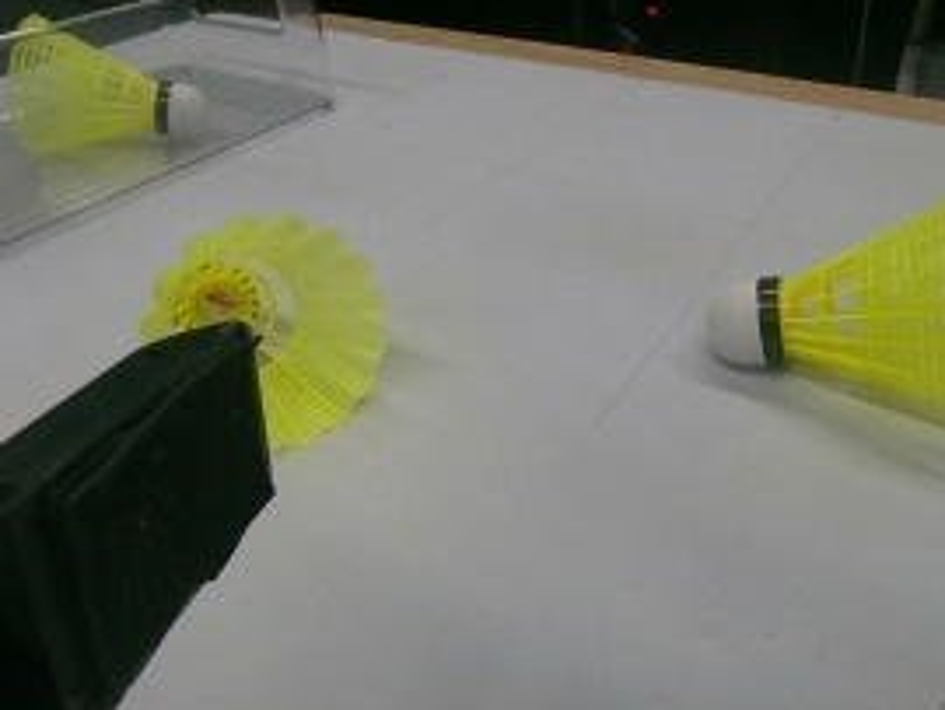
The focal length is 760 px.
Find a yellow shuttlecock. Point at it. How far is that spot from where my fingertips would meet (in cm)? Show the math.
Where the fingertips would meet: at (632, 369), depth ≈ 11.2 cm
Yellow shuttlecock: at (271, 274), depth ≈ 21.6 cm
Ahead = object depth − fingertip depth = 21.6 − 11.2 = 10.4 cm
Right of the fingertips ≈ -9.5 cm
Down from the fingertips ≈ -2.1 cm
Distance = √(ahead² + right² + down²) = √(10.4² + (-9.5)² + (-2.1)²) = 14.2 cm
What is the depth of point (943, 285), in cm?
19.1
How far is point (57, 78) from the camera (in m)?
0.303
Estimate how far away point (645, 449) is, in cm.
21.0
